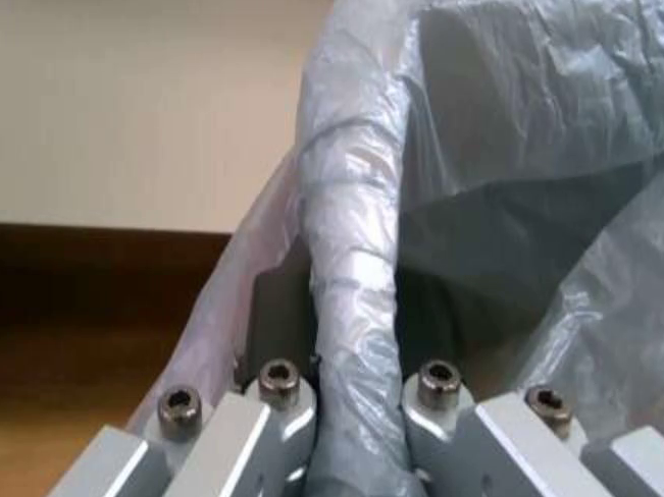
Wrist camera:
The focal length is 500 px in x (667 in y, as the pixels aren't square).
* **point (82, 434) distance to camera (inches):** 18
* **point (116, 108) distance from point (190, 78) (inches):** 2
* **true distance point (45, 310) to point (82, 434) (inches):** 6
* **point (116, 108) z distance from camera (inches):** 11
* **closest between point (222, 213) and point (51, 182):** point (51, 182)
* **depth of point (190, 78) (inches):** 12
